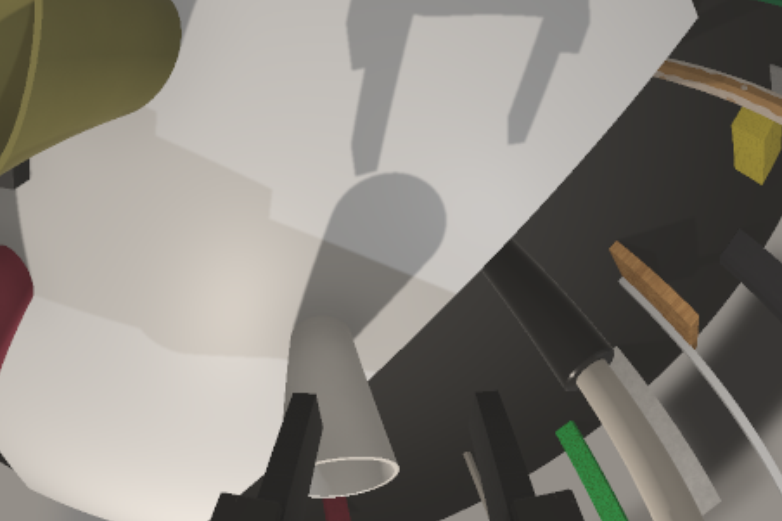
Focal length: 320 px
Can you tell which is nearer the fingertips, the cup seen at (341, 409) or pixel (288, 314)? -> Nearer: the cup seen at (341, 409)
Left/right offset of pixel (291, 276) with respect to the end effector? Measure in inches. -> About 3 in left.
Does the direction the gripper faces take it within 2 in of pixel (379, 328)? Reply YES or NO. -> YES
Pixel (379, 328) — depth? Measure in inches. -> That's 10 in.
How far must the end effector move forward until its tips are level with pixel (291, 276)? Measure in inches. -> Still 4 in.
